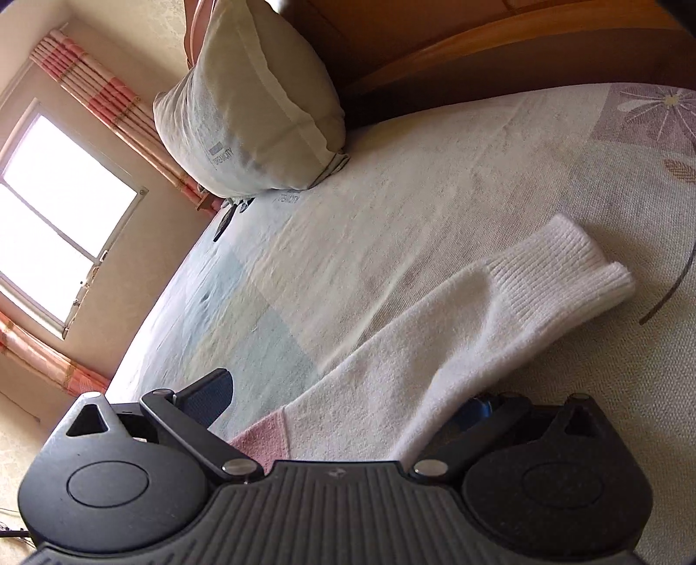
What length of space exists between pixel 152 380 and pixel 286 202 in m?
0.415

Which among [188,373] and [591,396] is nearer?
[591,396]

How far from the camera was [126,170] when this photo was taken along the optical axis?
1.820 metres

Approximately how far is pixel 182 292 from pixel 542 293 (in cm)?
84.0

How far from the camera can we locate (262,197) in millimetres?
682

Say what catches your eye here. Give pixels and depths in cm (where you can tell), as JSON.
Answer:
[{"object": "white sleeve", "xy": [435, 339], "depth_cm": 13.9}, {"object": "pillow", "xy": [247, 117], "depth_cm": 39.1}, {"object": "window", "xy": [57, 208]}]

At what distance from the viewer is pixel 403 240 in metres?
0.229

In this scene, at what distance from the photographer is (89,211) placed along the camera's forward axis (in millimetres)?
1834

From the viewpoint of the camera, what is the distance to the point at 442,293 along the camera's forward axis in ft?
0.481

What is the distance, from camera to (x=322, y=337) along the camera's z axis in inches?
9.21

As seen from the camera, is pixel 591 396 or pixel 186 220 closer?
pixel 591 396

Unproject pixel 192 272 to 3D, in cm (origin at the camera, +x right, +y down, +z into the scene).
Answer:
(-40.8, -7.5, 84.9)

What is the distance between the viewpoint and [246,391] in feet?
0.885

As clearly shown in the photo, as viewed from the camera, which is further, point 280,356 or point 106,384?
point 106,384

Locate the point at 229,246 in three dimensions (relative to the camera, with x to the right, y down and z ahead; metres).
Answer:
(-0.222, -0.109, 0.637)

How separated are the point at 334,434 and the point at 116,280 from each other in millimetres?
2462

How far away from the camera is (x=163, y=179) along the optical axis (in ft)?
6.362

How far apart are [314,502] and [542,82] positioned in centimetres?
32.7
